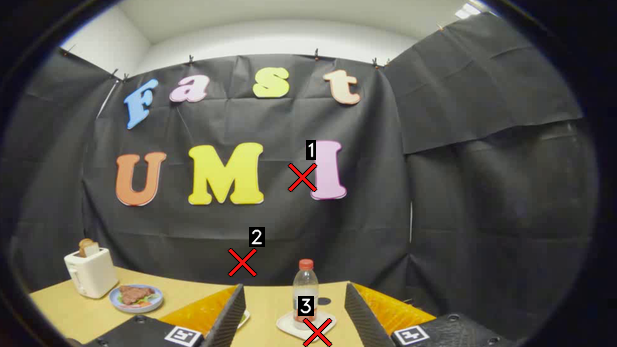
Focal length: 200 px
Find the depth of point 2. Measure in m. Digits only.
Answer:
0.747
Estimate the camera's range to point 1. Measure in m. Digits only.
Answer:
0.899
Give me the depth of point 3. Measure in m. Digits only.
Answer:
0.330
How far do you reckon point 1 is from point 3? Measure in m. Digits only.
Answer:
0.698
